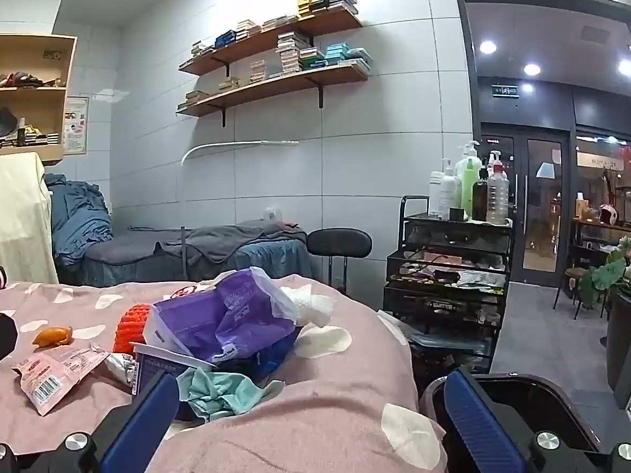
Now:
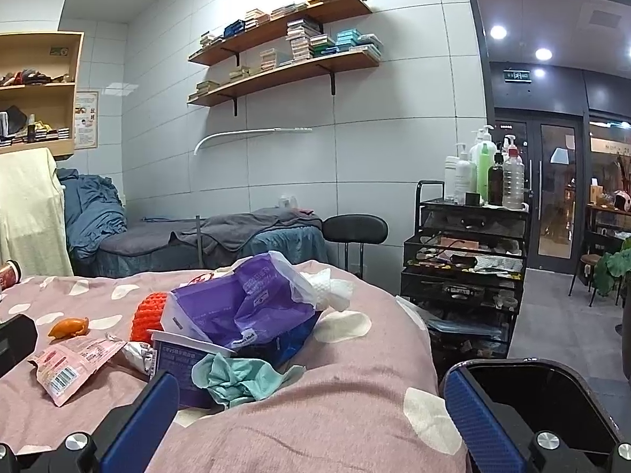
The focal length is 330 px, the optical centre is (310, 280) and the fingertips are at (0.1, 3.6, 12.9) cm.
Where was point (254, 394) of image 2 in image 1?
[234, 408]
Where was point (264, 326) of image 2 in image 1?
[244, 341]
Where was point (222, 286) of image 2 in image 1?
[204, 300]
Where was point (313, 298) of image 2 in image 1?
[293, 314]
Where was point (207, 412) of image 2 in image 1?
[188, 425]
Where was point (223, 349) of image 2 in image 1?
[204, 363]
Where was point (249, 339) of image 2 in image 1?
[229, 353]
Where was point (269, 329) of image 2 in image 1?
[250, 344]
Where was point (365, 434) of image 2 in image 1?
[343, 449]
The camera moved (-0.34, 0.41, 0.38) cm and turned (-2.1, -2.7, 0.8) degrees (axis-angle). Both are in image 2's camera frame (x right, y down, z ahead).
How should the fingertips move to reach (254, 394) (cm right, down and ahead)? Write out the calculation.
Match in image 1: (234, 408)
Lens distortion: small
With the camera's turn undone = (234, 408) rotated by (2.1, 2.7, -0.8) degrees = (253, 394)
Shift in x = 253 - 254 = -1 px, too small to triangulate
Depth by eye ≈ 25.5 cm
Right of the camera ≈ -4.6 cm
Down from the camera ≈ 9.4 cm
From the fingertips = (right, down, depth) - fingertips = (-4.6, 9.4, 25.5) - (0.1, 3.6, 12.9) = (-4.7, 5.8, 12.6) cm
Is that point where the fingertips would close? no
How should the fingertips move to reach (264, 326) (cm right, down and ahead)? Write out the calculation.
Match in image 1: (244, 341)
Lens distortion: small
With the camera's turn undone = (244, 341) rotated by (2.1, 2.7, -0.8) degrees = (261, 329)
Shift in x = 261 - 264 = -3 px, too small to triangulate
Depth by eye ≈ 30.5 cm
Right of the camera ≈ -4.4 cm
Down from the camera ≈ 4.3 cm
From the fingertips = (right, down, depth) - fingertips = (-4.4, 4.3, 30.5) - (0.1, 3.6, 12.9) = (-4.5, 0.7, 17.6) cm
Is that point where the fingertips would close? no
